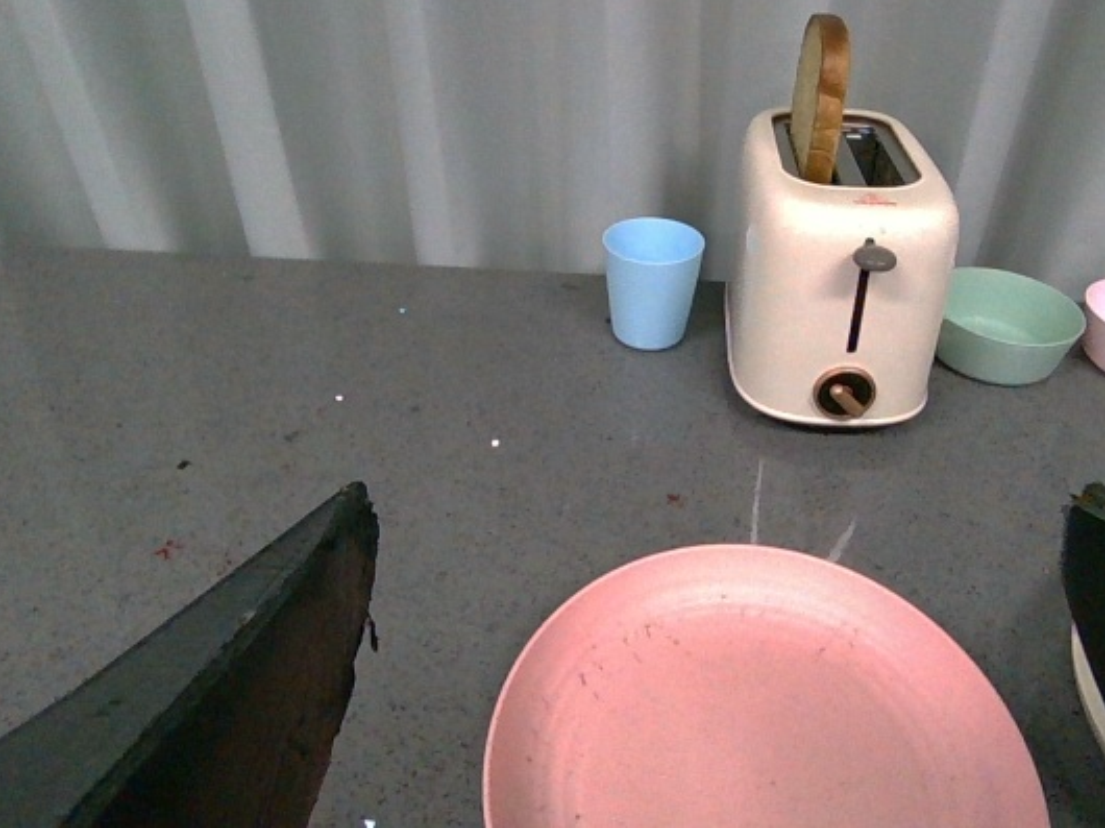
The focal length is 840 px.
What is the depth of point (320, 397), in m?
0.59
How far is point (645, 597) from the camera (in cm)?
43.3
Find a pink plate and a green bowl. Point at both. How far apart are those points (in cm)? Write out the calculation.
Pink plate: at (714, 687), depth: about 40.2 cm
Green bowl: at (1005, 318), depth: about 71.5 cm
Offset across the image: about 33.6 cm
Depth offset = 71.5 - 40.2 = 31.3 cm
Total distance = sqrt(offset across the image^2 + depth offset^2) = sqrt(33.6^2 + 31.3^2) = 45.9 cm
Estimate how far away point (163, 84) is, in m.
0.70
